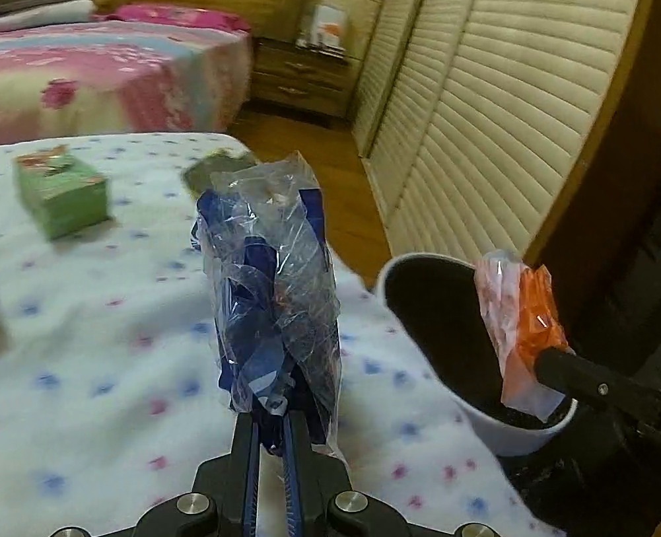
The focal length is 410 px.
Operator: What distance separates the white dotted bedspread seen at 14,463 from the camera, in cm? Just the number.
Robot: 10.8
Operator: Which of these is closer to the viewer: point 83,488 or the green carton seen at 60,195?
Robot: point 83,488
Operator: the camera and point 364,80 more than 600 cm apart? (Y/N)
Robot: N
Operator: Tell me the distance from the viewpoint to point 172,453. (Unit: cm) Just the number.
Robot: 13.8
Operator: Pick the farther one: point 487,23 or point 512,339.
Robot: point 487,23
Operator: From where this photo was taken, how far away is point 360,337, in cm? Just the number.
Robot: 22.5
